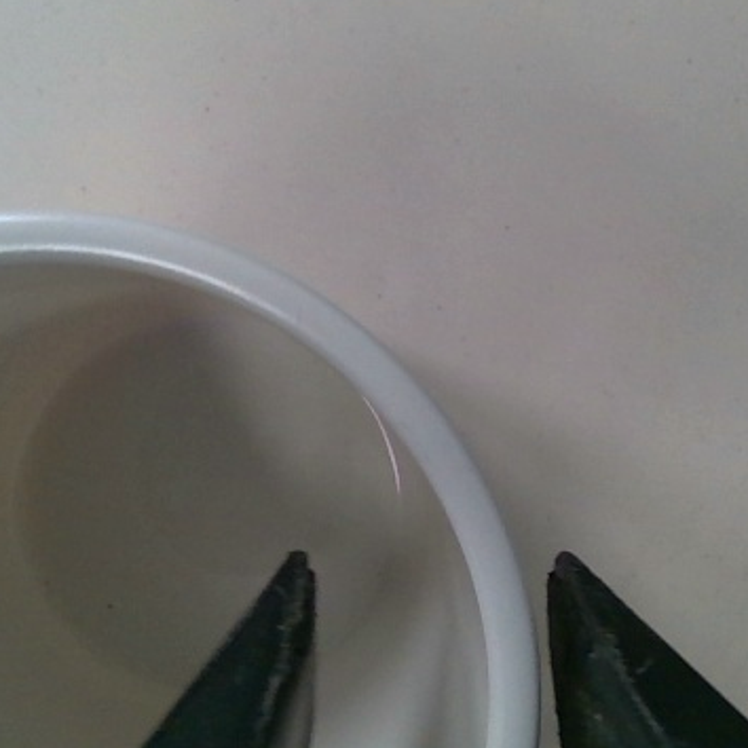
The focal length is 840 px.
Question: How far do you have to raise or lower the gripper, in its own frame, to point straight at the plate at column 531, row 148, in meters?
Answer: Up 0.028 meters

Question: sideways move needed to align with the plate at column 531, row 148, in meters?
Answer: Right 0.024 meters

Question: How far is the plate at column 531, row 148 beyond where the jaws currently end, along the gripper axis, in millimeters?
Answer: 88 millimeters

